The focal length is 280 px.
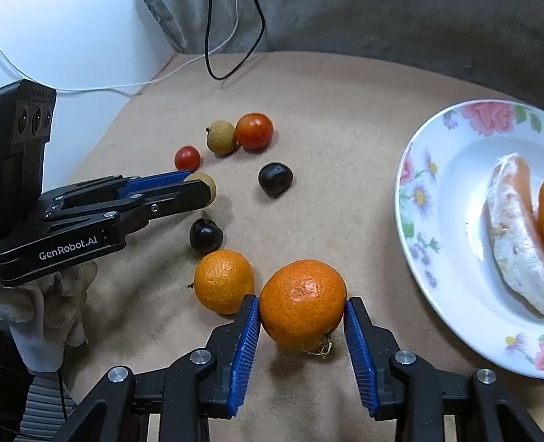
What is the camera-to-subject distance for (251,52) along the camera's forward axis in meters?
0.317

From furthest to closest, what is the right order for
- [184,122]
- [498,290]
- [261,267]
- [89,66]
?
1. [89,66]
2. [184,122]
3. [261,267]
4. [498,290]

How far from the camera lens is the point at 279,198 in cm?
19.7

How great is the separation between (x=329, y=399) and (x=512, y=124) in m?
0.212

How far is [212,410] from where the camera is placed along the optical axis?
62mm

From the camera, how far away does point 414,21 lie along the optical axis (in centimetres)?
17.7

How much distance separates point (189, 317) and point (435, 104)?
0.250m

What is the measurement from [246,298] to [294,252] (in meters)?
0.063

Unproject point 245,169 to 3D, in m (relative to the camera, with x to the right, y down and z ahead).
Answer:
(-0.022, -0.042, 0.224)

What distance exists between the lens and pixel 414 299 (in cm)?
13.0

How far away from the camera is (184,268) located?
7.72 inches

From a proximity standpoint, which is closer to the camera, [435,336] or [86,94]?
[435,336]

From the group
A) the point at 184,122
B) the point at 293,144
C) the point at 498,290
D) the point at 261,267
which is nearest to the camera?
the point at 498,290

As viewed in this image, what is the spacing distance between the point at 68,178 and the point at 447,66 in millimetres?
539

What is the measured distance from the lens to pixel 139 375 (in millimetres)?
71

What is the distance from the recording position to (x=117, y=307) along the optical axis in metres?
0.200

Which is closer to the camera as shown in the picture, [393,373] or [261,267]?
[393,373]

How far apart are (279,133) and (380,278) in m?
0.147

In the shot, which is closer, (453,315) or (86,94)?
(453,315)

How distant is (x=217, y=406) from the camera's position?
6.1cm

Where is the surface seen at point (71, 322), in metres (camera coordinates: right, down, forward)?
(-0.149, 0.071, 0.156)

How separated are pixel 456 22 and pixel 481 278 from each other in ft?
0.674

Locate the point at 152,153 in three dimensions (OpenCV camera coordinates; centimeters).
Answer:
(-13.9, -7.8, 29.5)
